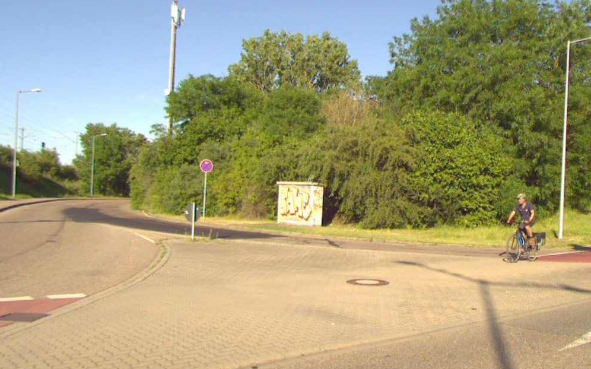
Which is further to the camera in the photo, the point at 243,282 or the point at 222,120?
the point at 222,120

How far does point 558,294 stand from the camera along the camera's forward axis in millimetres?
9414

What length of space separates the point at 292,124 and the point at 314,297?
29.9 m

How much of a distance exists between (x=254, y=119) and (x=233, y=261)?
1232 inches

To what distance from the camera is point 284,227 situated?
1010 inches

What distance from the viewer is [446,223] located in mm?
27022

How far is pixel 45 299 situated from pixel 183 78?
38245 mm

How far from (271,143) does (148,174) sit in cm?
936

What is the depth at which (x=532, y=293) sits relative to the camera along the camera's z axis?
950 cm

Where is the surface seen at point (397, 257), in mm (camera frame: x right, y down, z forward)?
(2600, 1796, 14733)

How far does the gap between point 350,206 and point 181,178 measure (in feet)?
42.6

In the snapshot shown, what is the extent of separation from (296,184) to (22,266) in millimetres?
18732

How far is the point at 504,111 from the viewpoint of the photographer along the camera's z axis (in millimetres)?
32877

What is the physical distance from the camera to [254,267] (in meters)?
12.3

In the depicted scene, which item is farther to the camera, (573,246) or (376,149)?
(376,149)

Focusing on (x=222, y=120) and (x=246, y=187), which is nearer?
(x=246, y=187)

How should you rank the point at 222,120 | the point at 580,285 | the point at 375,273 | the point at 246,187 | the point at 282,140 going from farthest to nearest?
the point at 222,120 > the point at 282,140 > the point at 246,187 > the point at 375,273 > the point at 580,285

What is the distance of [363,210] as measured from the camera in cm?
2925

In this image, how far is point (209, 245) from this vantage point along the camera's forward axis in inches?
653

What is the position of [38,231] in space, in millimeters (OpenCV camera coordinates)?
(-7845, 1405, 18863)

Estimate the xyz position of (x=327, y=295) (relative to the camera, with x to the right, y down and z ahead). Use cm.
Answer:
(50, 166, 907)

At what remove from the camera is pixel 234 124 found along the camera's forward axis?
39512 millimetres

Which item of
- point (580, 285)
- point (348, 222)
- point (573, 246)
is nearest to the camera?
point (580, 285)
